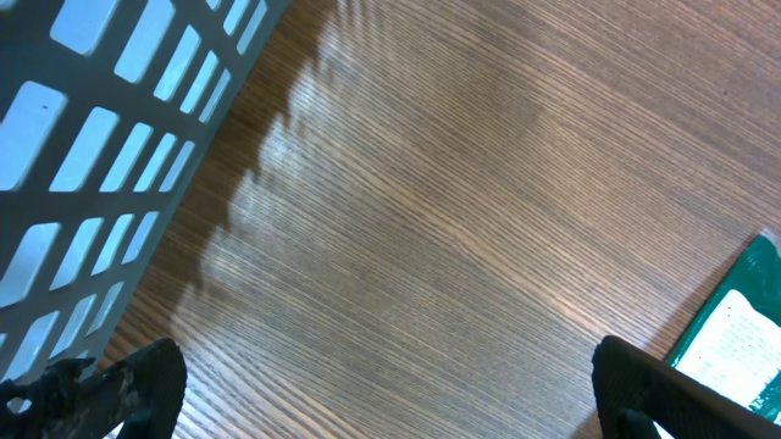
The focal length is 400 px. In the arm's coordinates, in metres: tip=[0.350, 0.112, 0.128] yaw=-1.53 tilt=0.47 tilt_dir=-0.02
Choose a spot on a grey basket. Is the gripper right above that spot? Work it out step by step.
Grey basket: at (126, 68)
Where the gripper would land: (381, 281)
Offset right in the image: about -0.088 m
Offset up in the image: about 0.085 m
Image right, in the arm's axes = (cos(yaw), sin(yaw)) = (cos(-1.53), sin(-1.53)) = (0.041, -0.999)
Image up, in the arm's axes = (-sin(yaw), cos(yaw)) = (0.999, 0.041)
Move = offset right * image right + offset up * image up = -0.088 * (0.041, -0.999) + 0.085 * (0.999, 0.041) = (0.081, 0.091) m
Target = tip + move = (0.350, 0.112) + (0.081, 0.091) = (0.431, 0.203) m
Length of the move = sqrt(0.081^2 + 0.091^2) = 0.122 m
Lined up (within 0.02 m)? 0.122 >= 0.02, so no
